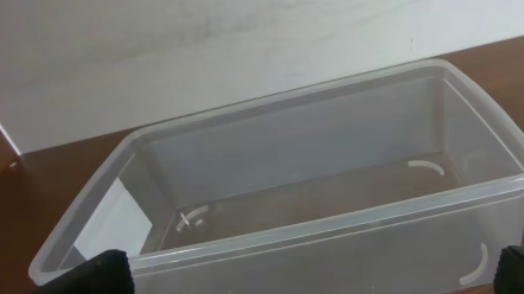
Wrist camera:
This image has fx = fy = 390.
[request] Robot self-check: advance 57 cm in gripper direction; still short of the container at 319,200? (Y/N)
[reply] N
